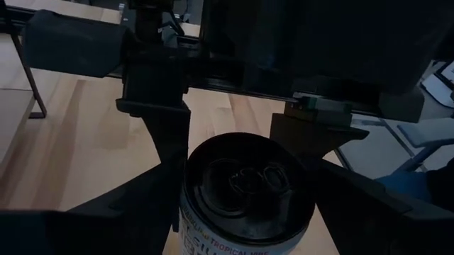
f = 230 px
Relative to the gripper, how far over to the left or right is the can? A rough figure will do. Answer in a sentence. I'd say 2 millimetres left.
